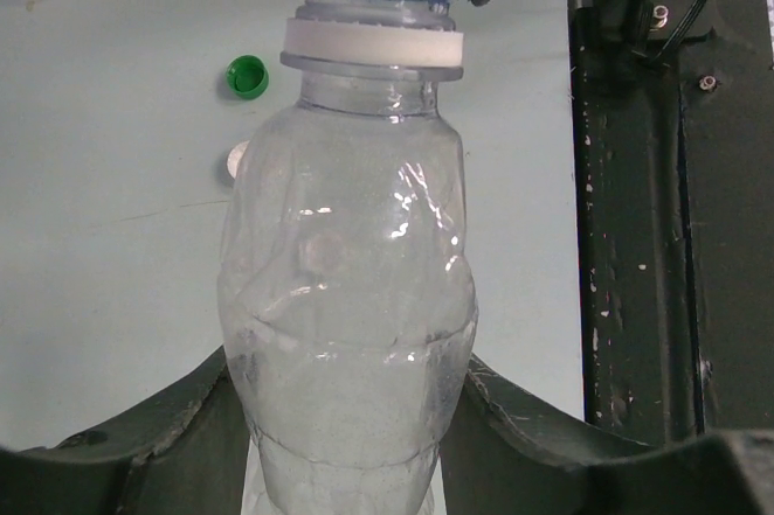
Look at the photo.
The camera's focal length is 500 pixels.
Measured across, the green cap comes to 0.031 meters.
